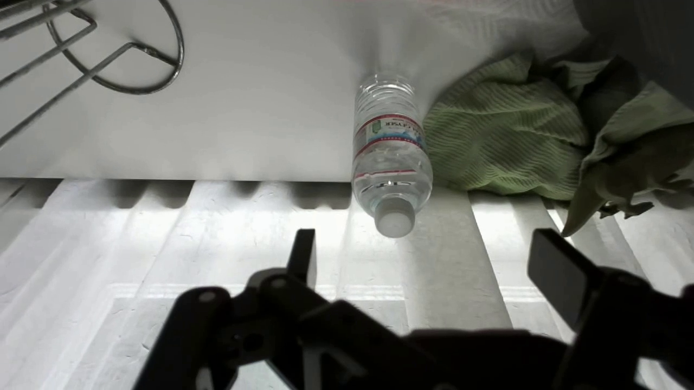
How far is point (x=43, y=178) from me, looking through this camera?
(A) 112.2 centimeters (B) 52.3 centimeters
B
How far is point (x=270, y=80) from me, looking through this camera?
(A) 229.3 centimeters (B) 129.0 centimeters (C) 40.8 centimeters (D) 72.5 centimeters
C
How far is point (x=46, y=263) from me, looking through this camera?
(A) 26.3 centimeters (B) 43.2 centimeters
B
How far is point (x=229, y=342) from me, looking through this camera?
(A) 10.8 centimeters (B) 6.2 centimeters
A
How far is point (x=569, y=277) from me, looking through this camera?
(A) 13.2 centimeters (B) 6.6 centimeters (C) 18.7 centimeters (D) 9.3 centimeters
A
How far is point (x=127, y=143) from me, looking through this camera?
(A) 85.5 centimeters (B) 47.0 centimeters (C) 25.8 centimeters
B
